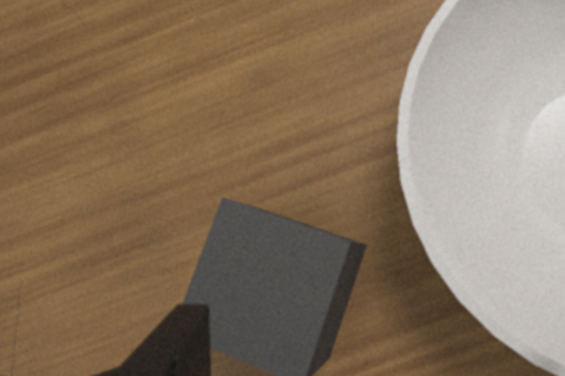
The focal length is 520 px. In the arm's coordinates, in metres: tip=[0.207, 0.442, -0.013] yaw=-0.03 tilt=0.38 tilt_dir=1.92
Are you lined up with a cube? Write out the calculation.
Cube: pixel (274, 288)
Spot straight below the gripper: (409, 313)
Offset right in the image ~ -0.036 m
Offset up in the image ~ 0.010 m
Image right, in the arm's axes = (cos(yaw), sin(yaw)) = (cos(-0.03), sin(-0.03)) = (1.000, -0.030)
Image up, in the arm's axes = (-sin(yaw), cos(yaw)) = (0.030, 1.000)
Move = offset right * image right + offset up * image up = -0.036 * (1.000, -0.030) + 0.010 * (0.030, 1.000) = (-0.036, 0.011) m
Target = tip + move = (0.207, 0.442) + (-0.036, 0.011) = (0.171, 0.453) m
Length of the move = sqrt((-0.036)**2 + 0.011**2) = 0.038 m
Lined up (within 0.02 m)? 0.038 >= 0.02, so no
